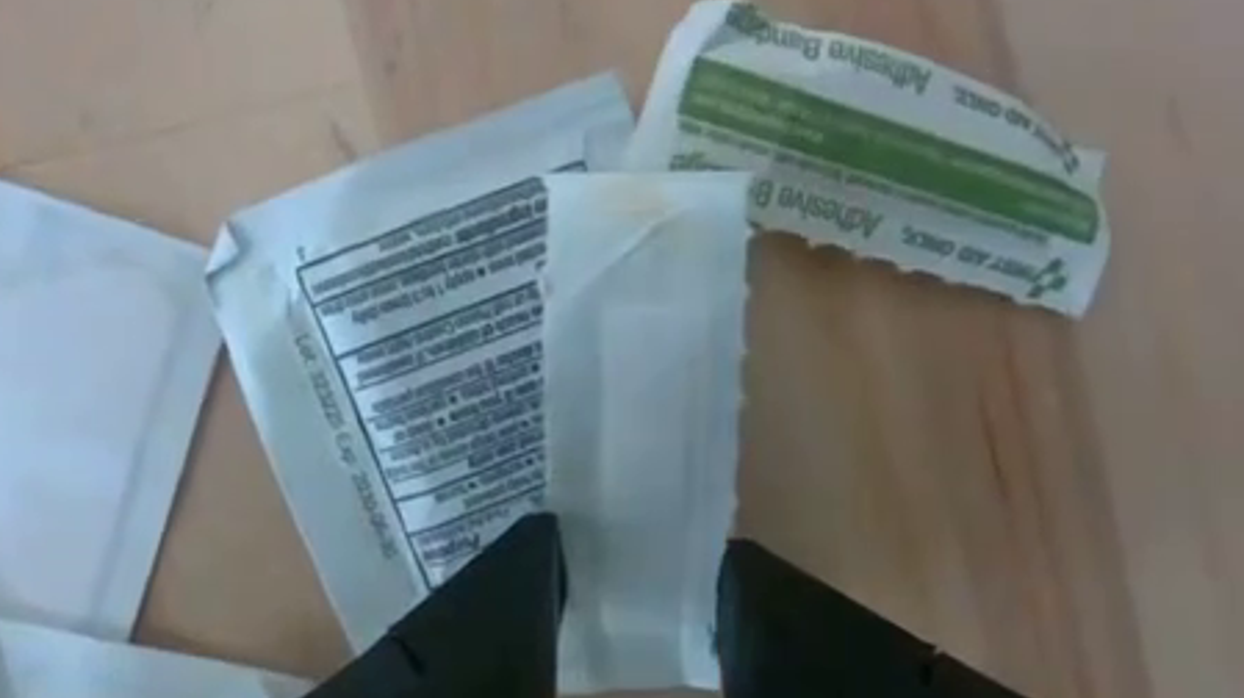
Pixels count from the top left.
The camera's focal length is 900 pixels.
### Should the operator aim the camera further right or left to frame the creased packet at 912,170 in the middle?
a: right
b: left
a

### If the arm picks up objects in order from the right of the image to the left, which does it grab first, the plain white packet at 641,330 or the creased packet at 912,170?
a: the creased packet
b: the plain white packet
a

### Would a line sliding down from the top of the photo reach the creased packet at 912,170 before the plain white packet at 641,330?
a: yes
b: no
a

